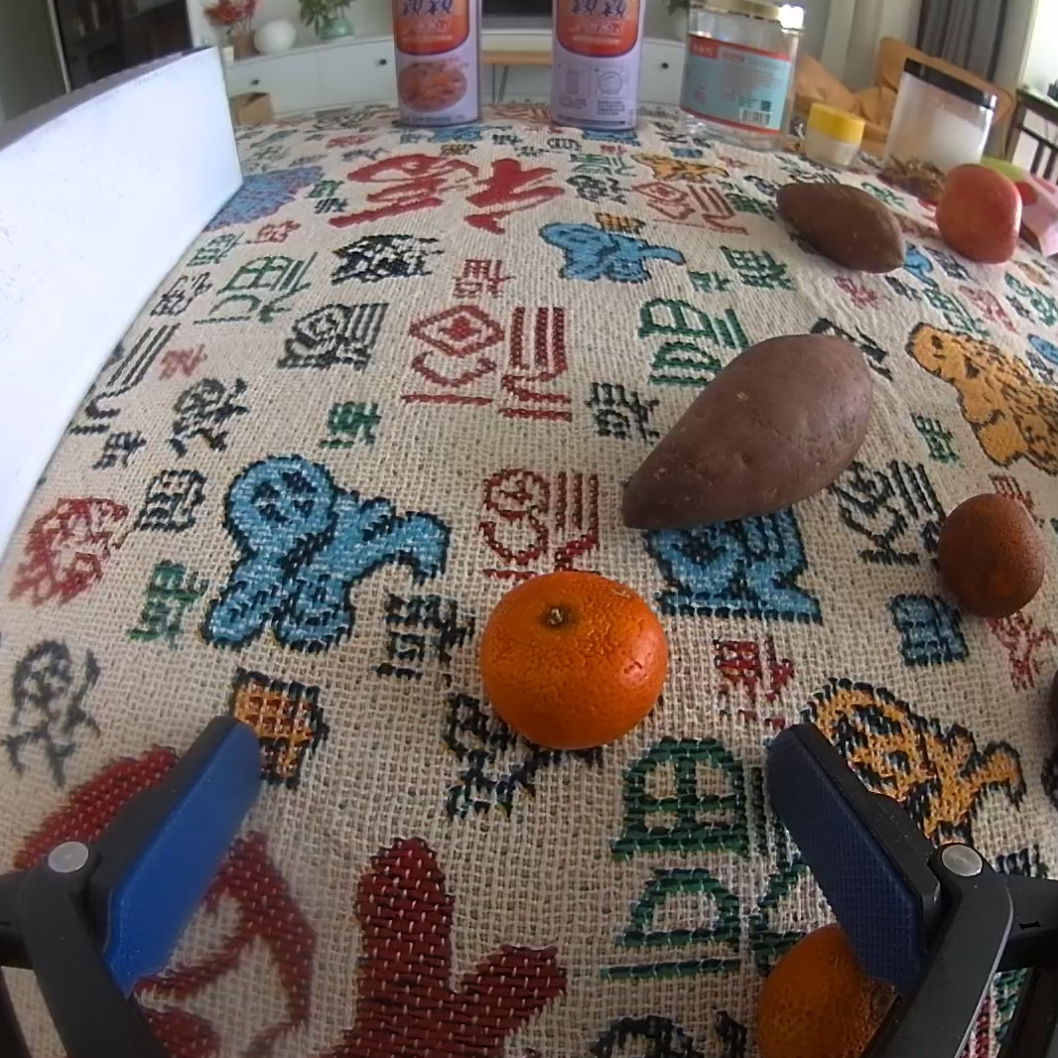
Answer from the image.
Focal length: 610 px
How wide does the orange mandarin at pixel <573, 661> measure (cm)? approximately 3.3 cm
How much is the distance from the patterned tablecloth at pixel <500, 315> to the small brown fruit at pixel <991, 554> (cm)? approximately 16.9 cm
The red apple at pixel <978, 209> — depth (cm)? approximately 24.7 cm
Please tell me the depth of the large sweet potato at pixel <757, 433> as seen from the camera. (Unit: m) approximately 0.124 m
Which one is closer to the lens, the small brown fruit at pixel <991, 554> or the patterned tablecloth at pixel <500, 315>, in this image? the small brown fruit
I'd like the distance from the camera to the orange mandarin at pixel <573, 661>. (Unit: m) approximately 0.099 m
